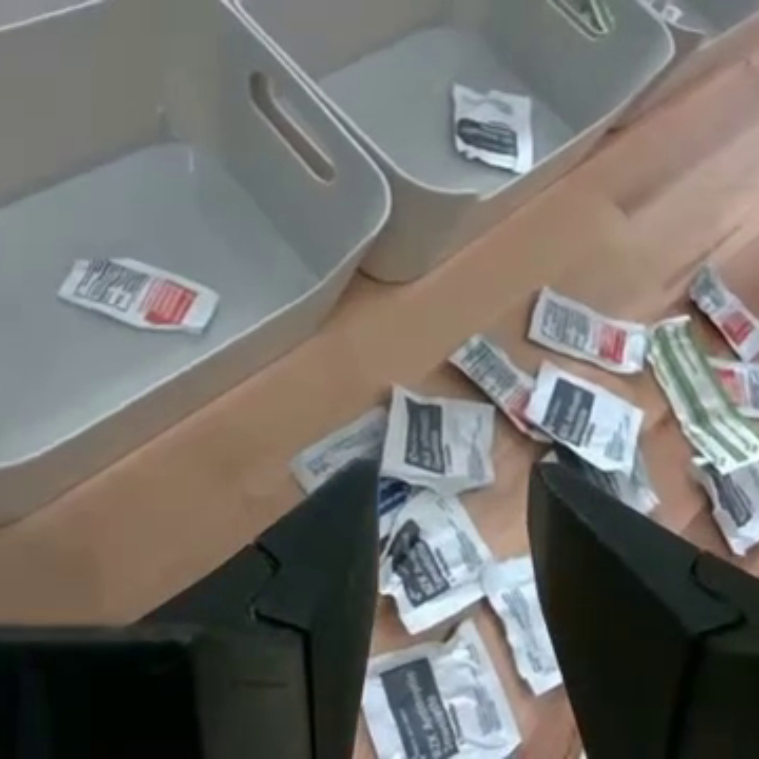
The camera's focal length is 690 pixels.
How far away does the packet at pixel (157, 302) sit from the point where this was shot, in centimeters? Somewhere near 29.6 cm.
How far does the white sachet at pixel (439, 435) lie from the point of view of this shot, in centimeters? Roughly 30.5 cm.
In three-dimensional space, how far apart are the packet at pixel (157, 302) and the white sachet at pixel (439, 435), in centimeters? About 13.6 cm apart.
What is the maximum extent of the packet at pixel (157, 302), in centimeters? 6.1 cm or so.
